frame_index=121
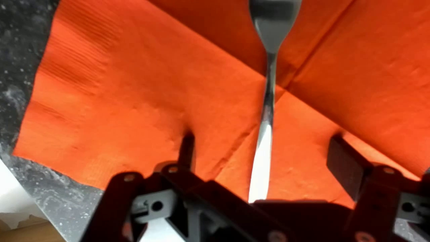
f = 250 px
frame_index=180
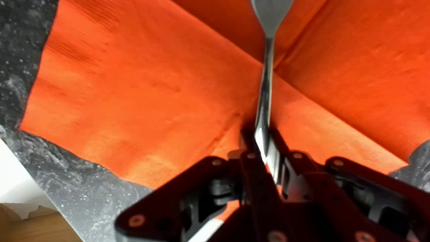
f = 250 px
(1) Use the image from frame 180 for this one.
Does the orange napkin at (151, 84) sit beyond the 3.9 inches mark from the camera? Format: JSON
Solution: {"result": true}
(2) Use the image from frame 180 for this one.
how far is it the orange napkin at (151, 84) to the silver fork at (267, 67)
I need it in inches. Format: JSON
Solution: {"result_in": 2.9}
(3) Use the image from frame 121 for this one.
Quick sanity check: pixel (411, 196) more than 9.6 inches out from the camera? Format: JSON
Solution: {"result": false}
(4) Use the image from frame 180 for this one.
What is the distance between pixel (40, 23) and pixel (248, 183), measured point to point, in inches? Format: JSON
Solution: {"result_in": 5.7}
